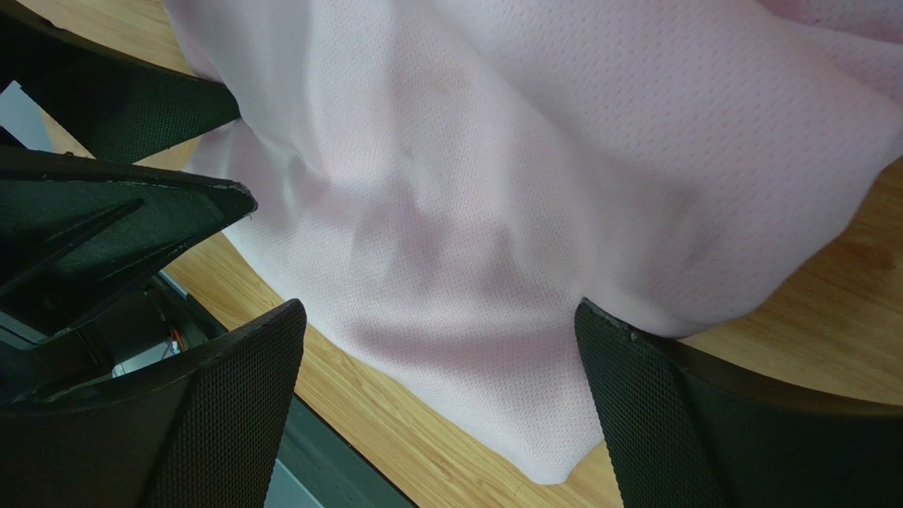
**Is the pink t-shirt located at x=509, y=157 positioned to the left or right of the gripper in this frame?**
Right, that's it.

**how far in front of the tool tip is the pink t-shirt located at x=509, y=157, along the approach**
3.0 centimetres ahead.

